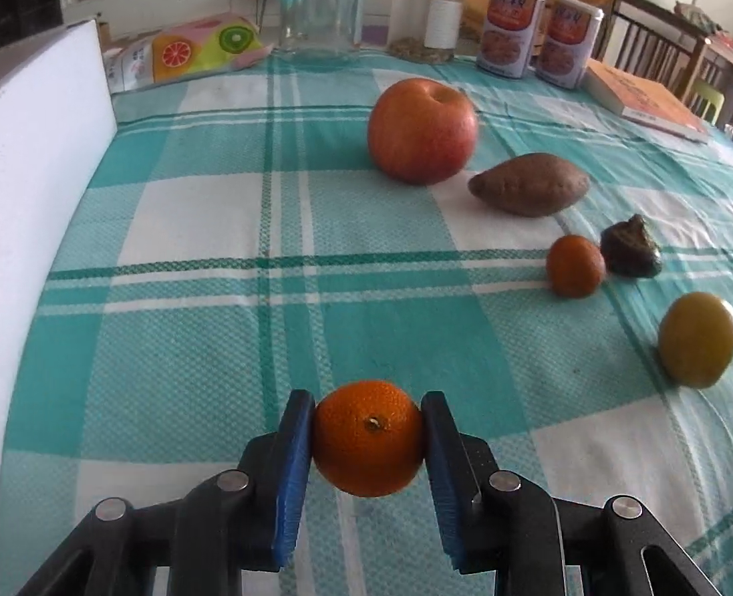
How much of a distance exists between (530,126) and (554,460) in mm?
299

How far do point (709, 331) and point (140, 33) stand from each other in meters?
2.949

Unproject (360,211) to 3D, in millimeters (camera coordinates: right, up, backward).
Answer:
(-3, 48, -225)

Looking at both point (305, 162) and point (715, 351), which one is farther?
point (305, 162)

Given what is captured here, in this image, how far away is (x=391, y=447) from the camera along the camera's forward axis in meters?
0.097

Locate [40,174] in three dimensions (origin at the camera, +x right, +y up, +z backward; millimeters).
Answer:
(-173, 65, -161)

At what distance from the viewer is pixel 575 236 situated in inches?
7.31

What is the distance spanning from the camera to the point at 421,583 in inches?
4.39

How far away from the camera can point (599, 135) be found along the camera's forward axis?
34.8cm

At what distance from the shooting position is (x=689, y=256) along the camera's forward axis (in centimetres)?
24.0

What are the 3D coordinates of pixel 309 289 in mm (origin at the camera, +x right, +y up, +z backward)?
(-26, 4, -186)

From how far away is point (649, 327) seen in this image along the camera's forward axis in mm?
191

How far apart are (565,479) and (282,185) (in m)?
0.211

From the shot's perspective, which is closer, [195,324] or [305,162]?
[195,324]

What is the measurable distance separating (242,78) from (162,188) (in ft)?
0.593

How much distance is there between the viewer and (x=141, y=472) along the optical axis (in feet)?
0.406

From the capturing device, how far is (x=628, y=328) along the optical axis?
0.188 metres

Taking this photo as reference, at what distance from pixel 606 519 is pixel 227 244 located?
19.4 cm

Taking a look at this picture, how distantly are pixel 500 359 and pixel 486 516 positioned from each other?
0.110 m

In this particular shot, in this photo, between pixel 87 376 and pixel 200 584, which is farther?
pixel 87 376

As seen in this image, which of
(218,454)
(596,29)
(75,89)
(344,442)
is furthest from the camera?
(596,29)

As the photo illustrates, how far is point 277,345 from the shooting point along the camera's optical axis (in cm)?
16.5

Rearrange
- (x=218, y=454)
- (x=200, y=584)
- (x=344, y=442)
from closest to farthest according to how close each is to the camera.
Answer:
(x=200, y=584), (x=344, y=442), (x=218, y=454)
